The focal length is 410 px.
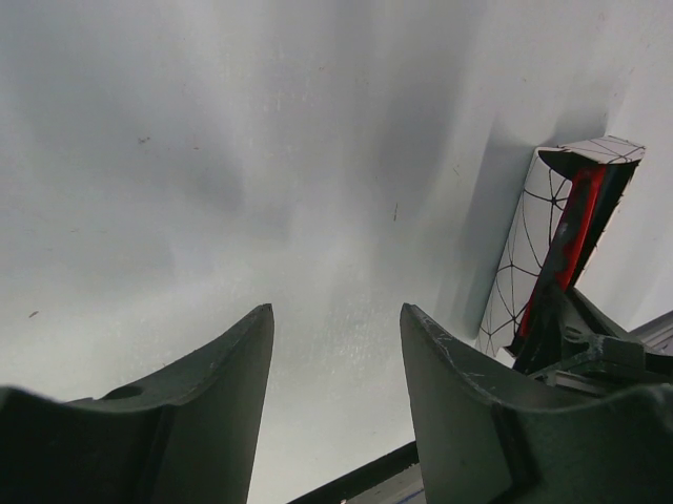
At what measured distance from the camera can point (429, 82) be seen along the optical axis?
0.174 meters

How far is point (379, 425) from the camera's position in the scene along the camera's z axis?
12.25 inches

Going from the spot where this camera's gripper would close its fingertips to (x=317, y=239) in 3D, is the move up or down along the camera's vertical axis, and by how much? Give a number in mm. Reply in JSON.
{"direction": "up", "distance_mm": 25}

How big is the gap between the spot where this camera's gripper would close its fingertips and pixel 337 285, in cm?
5.9

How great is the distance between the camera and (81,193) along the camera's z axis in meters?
0.127

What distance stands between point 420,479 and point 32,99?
1.418 feet

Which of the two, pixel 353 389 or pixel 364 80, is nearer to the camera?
pixel 364 80

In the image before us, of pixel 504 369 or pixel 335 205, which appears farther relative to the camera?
pixel 335 205

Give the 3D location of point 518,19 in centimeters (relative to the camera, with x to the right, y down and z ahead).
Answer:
(8.0, -10.6, 18.2)

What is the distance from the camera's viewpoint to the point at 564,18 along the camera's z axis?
19.5 cm

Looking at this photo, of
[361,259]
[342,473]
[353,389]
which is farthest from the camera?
[342,473]

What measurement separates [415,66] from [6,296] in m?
0.169

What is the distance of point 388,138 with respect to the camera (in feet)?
0.583

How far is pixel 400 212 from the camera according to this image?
20.5 cm

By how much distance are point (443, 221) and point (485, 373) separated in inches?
5.93

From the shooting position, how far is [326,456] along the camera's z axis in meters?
0.293

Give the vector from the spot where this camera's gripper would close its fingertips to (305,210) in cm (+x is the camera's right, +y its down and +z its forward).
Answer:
(-1.3, -3.7, 2.5)

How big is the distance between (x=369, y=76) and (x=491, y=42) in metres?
0.065

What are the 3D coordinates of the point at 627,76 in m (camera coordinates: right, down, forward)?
(0.173, -0.108, 0.245)

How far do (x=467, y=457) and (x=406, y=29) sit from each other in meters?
0.148

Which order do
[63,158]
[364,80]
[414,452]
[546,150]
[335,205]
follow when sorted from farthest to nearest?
[414,452], [546,150], [335,205], [364,80], [63,158]

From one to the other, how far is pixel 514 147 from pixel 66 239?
214 millimetres

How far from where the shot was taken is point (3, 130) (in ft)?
0.361

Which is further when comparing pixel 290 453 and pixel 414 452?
pixel 414 452

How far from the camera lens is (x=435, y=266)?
243 mm

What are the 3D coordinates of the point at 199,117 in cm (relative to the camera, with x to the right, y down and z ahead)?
(-4.6, -4.5, 13.4)

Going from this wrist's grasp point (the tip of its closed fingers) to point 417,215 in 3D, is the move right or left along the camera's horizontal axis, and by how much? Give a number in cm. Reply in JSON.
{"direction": "right", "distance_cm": 4.2}
